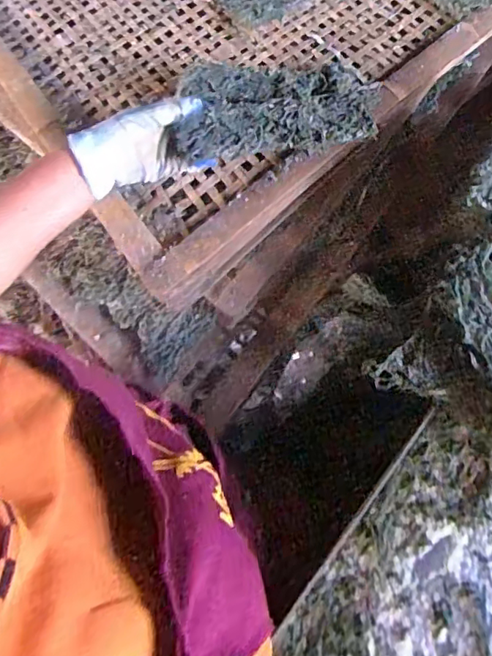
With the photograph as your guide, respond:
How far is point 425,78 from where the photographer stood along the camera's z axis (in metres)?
0.540

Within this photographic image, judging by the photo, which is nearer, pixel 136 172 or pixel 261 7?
pixel 136 172

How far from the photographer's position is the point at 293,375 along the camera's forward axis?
0.648m

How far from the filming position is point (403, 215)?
0.651 m

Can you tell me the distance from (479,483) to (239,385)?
0.273 m

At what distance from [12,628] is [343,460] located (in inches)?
15.95

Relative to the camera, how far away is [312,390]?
2.107 ft

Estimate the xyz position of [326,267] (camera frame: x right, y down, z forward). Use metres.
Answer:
(0.102, -0.080, 0.644)

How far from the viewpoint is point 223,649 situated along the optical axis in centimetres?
31.3

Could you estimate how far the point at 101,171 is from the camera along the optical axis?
1.660 feet

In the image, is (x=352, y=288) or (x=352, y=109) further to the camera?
(x=352, y=288)

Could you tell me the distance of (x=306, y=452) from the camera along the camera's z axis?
2.050 feet

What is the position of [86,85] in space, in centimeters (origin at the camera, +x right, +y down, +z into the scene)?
(-21.2, -31.6, 63.6)

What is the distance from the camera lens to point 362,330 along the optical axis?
64.1cm

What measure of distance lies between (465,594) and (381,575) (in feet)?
0.233

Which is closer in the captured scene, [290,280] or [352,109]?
[352,109]

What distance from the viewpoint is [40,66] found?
2.170 ft

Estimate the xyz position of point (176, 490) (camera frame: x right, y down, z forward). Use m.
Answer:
(-0.036, 0.083, 0.363)

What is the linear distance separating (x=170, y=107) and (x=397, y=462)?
41.1 cm

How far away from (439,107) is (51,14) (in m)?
0.593

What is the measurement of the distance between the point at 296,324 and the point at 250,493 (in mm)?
174
